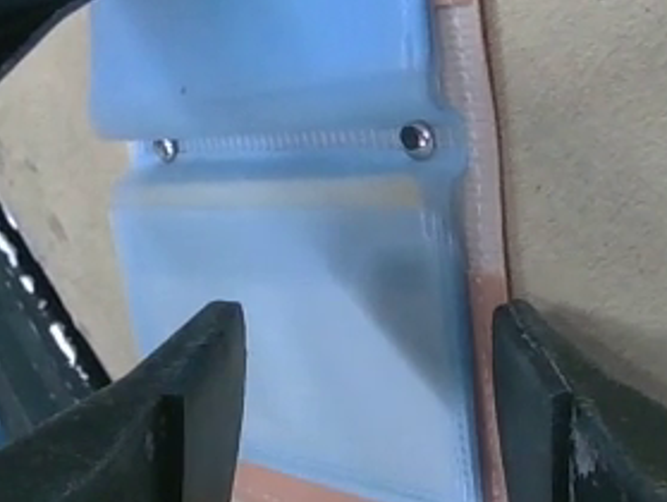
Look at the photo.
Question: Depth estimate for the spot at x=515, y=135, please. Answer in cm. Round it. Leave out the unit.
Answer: 15

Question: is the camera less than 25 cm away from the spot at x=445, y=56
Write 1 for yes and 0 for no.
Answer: 1

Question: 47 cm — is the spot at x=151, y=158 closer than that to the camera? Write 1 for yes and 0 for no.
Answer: 1

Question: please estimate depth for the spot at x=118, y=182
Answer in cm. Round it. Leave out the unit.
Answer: 22

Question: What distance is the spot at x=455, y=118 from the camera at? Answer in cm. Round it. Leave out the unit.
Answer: 15

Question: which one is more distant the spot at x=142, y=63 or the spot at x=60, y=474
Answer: spot at x=142, y=63

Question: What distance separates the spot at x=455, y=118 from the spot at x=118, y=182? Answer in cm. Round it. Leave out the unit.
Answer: 10

